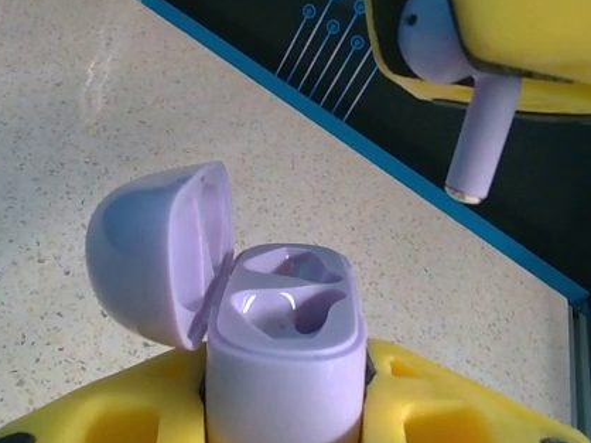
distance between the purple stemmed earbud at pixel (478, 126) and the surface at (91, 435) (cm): 6.6
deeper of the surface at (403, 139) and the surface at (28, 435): surface at (403, 139)
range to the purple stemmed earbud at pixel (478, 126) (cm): 7.9
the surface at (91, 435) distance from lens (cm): 6.8
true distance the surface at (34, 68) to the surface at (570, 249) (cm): 61.6
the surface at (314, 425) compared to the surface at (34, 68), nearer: surface at (314, 425)
